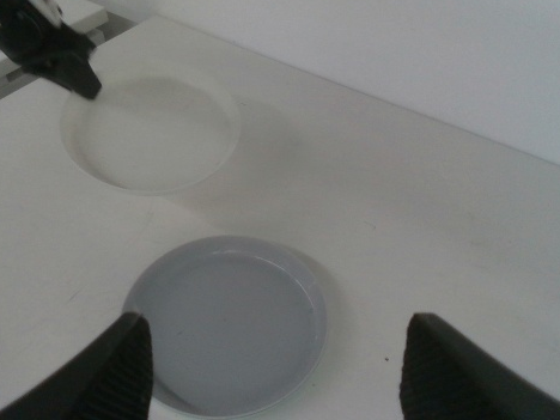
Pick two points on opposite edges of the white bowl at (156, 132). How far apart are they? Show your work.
True span: about 17.9 cm
Edges: (67, 99), (233, 150)
Apparent span = sqrt((233 - 67)^2 + (150 - 99)^2) = 174 px
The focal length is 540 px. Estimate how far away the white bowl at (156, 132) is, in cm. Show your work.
Depth = focal length * true span / apparent span = 540 * 17.9 / 174 = 55.6 cm
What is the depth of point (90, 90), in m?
0.557
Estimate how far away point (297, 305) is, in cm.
50.2
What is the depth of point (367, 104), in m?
0.694
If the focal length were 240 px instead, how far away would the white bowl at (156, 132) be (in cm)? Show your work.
Depth = focal length * true span / apparent span = 240 * 17.9 / 174 = 24.7 cm
